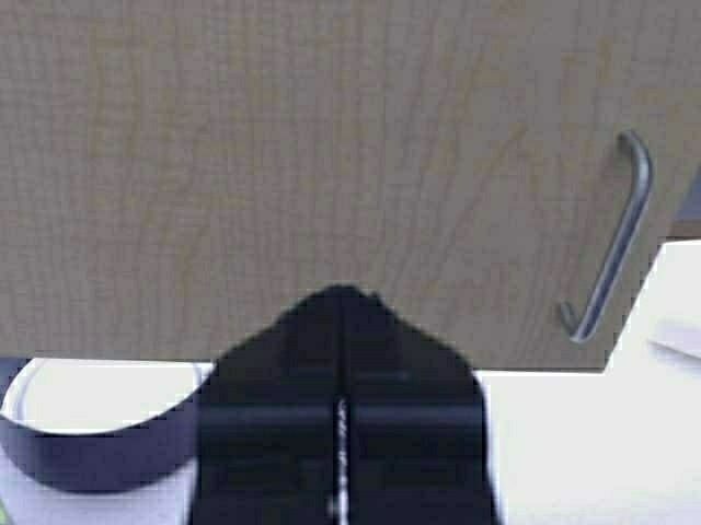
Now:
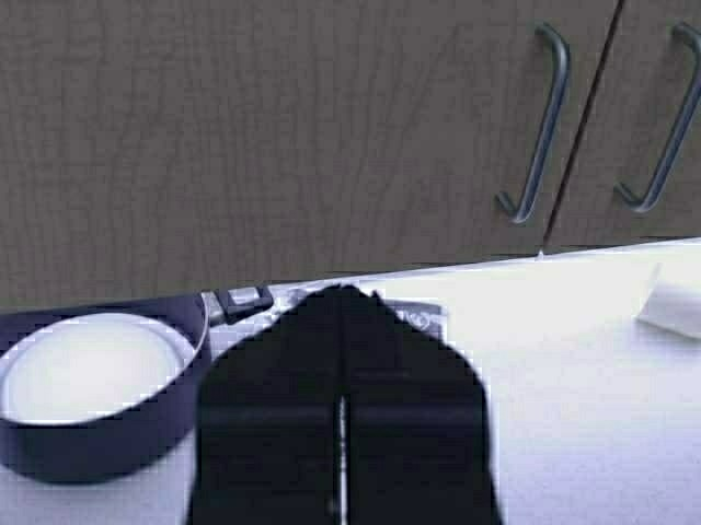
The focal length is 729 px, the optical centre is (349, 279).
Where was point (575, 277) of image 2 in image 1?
hidden
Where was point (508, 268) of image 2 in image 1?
hidden
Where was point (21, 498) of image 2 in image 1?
[40, 506]
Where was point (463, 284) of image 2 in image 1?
hidden
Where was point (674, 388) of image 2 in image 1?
[682, 407]
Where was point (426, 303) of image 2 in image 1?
hidden
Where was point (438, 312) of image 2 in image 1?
hidden
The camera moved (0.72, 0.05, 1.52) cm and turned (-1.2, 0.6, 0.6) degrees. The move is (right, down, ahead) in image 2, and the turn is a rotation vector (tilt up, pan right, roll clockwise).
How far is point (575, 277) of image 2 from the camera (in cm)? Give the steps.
In image 1: hidden, so can't triangulate
Depth by eye ≈ 93.2 cm
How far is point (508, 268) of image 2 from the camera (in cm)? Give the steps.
In image 1: hidden, so can't triangulate
Depth by eye ≈ 92.9 cm
